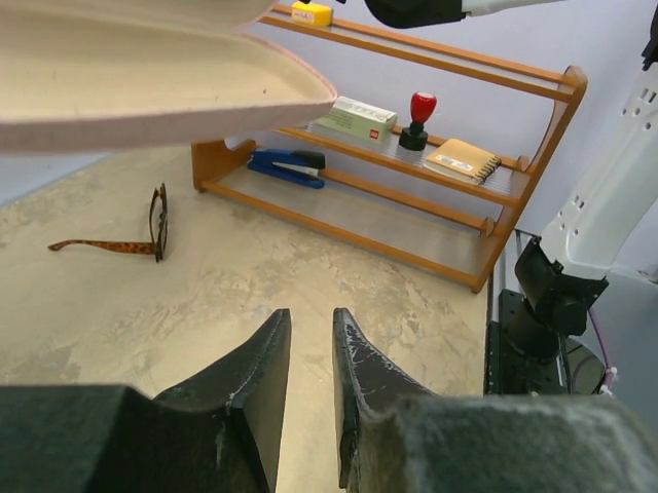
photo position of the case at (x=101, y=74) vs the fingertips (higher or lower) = Higher.
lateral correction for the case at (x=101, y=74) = Left.
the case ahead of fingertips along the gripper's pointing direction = 0.04m.
